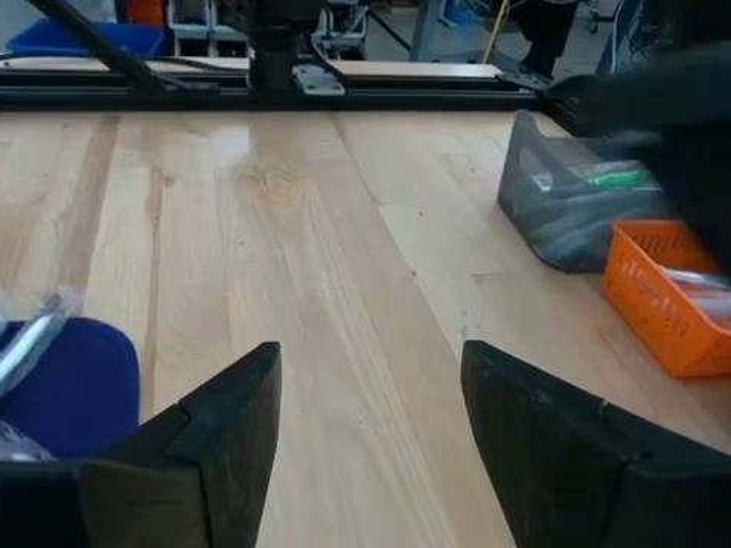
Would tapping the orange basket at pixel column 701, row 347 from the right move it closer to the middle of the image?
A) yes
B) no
A
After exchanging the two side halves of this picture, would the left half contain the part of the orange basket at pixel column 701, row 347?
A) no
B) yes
B
